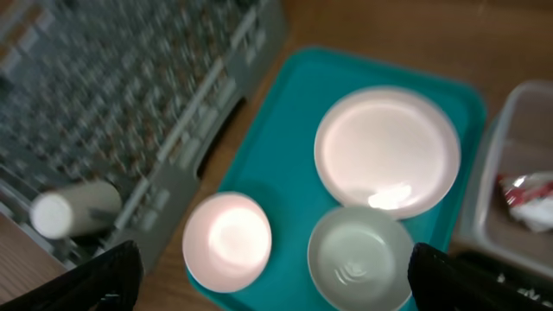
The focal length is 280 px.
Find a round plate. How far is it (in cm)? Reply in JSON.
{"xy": [389, 156], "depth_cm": 38.9}
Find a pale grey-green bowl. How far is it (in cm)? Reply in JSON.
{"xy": [359, 250], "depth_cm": 35.3}
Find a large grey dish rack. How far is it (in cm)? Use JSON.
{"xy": [130, 76], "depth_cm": 54.2}
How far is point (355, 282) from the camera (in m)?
0.343
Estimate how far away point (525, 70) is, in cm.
39.5
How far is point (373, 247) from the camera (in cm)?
35.1
